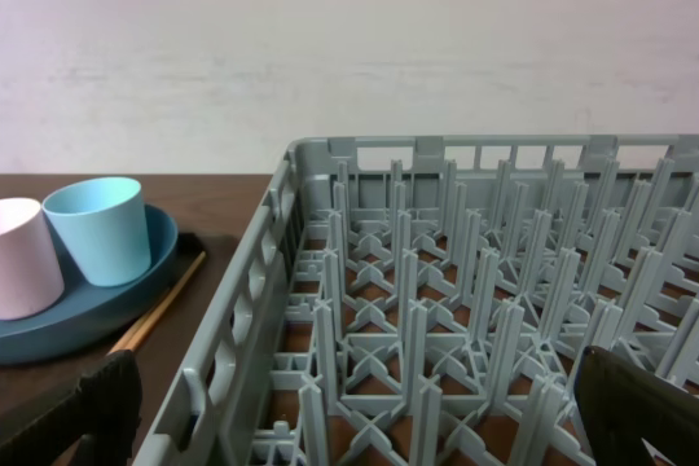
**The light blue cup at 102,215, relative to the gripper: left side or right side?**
I'm going with left.

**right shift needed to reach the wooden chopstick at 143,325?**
no

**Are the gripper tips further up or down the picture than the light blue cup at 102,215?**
The gripper tips are further down in the picture.

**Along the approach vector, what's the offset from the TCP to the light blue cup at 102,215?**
Looks like 237 mm.

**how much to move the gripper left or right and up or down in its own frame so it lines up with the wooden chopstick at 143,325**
The gripper should go 178 mm left and 137 mm down.

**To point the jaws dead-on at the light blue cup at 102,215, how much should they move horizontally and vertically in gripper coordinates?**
Aligning the claw with the light blue cup at 102,215 in the tool frame takes 211 mm left and 57 mm down.

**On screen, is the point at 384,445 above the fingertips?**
No.

